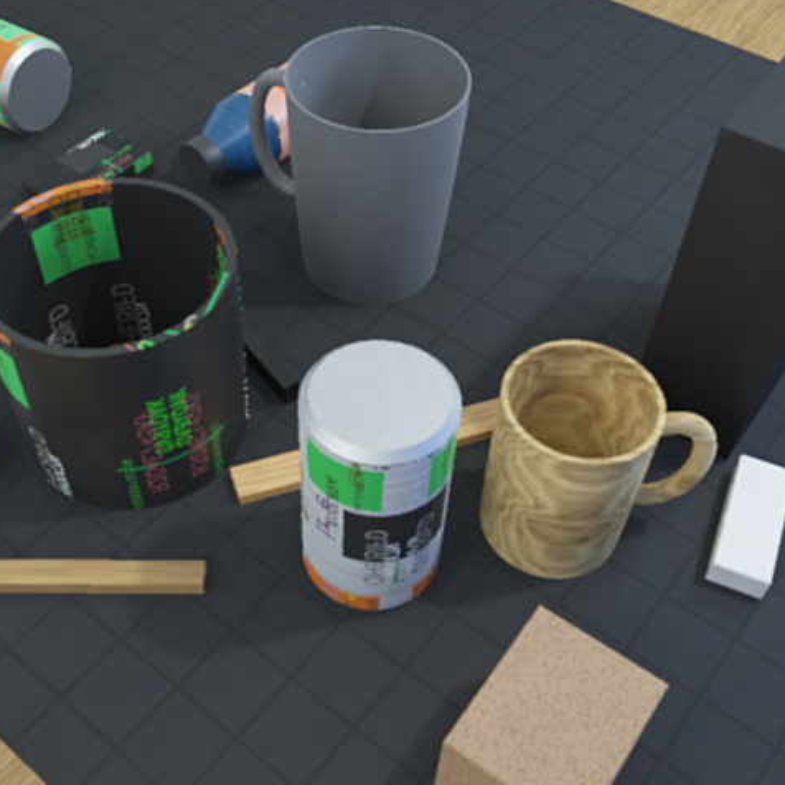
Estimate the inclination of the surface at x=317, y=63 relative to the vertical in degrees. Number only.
2
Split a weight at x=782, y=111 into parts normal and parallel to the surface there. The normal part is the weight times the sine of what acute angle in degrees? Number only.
90
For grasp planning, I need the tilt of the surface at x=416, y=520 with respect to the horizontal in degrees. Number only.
90
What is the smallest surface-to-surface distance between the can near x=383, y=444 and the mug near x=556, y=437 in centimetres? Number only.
2.4
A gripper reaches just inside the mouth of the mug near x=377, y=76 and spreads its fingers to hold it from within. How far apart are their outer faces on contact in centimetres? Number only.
9.7
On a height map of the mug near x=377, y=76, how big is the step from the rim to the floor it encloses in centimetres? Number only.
12.6
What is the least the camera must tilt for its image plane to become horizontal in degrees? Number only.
41
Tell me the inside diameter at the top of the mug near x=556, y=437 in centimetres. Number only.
6.5
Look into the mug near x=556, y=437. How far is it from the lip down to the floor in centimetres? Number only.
9.0
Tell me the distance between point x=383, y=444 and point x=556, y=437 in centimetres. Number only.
15.6
